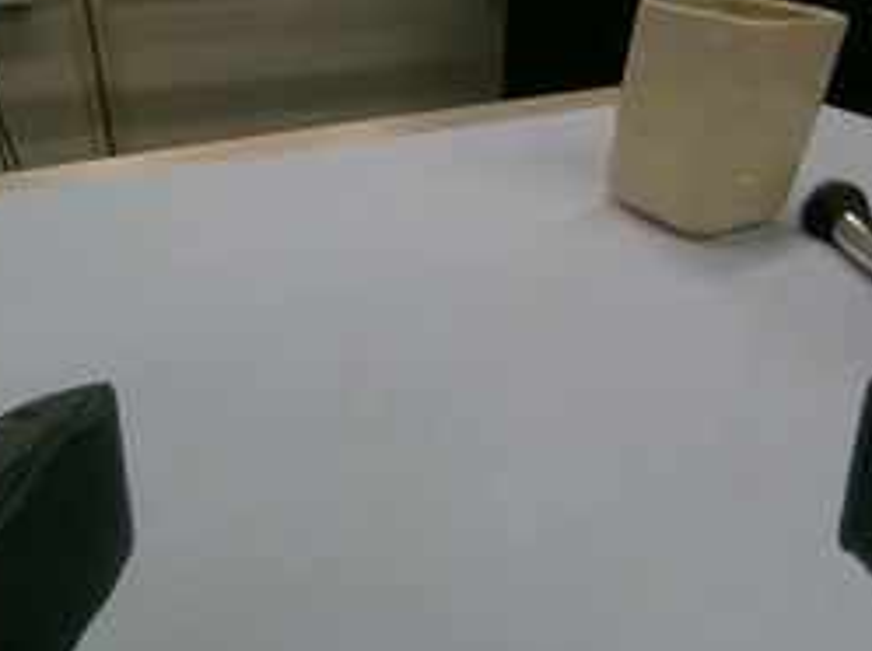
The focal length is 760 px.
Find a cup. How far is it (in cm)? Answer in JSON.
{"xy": [733, 54], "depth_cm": 34.5}
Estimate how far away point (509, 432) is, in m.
0.259
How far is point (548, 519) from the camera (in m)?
0.226
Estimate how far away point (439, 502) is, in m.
0.230
